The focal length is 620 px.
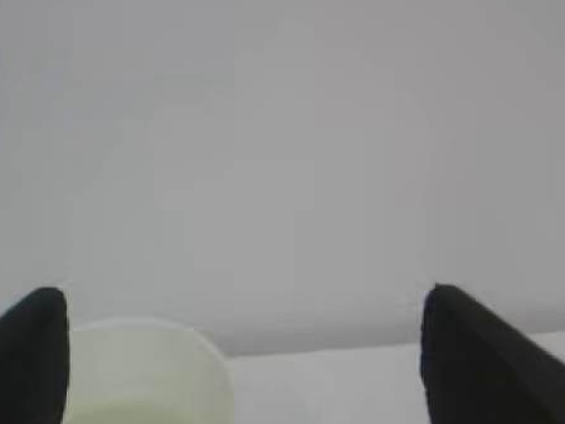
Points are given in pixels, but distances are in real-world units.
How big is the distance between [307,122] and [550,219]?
0.629ft

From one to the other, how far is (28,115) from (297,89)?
0.148m

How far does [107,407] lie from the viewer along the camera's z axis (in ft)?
0.779

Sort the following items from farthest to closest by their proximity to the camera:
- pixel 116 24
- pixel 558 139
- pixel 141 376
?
pixel 558 139
pixel 116 24
pixel 141 376

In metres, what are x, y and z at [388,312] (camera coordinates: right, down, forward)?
(0.074, 0.070, 0.450)

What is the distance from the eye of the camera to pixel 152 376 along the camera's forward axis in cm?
23.5

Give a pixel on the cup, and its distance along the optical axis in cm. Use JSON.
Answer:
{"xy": [147, 409], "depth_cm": 23.6}

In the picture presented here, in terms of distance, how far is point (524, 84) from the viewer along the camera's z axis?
0.382 m

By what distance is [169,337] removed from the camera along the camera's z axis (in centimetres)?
23.5

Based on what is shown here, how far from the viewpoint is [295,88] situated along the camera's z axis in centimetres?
34.8

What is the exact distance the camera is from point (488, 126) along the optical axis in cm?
39.0

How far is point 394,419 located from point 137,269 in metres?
0.174

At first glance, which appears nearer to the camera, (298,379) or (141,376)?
(141,376)

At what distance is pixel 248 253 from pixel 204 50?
13.5 centimetres

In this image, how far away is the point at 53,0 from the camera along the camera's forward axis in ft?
0.973

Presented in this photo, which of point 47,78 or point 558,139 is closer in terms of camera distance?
point 47,78

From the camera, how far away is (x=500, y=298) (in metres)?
0.467

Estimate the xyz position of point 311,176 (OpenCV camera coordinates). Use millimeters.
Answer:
(18, -22, 379)
